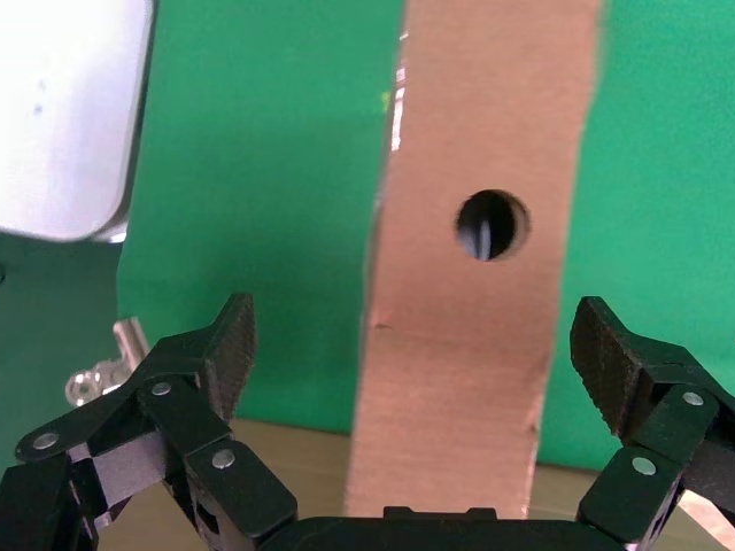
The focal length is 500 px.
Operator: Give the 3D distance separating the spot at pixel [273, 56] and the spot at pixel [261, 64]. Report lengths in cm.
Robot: 1.2
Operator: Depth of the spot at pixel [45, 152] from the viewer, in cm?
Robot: 42.3
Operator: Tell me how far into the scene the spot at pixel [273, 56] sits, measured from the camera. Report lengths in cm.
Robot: 38.8
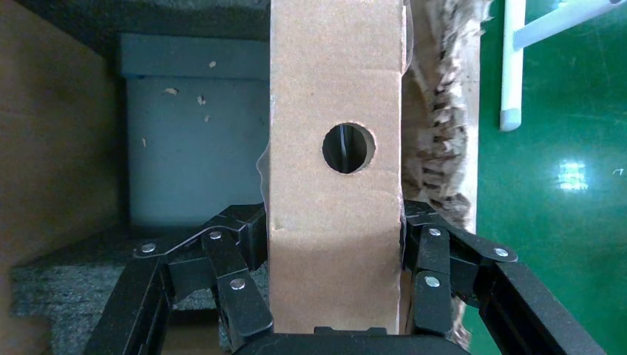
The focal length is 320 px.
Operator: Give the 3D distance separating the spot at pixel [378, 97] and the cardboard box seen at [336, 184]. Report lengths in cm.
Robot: 3.7
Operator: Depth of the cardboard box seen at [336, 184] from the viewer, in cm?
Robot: 12.6
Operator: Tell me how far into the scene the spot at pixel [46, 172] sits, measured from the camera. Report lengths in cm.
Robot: 28.7
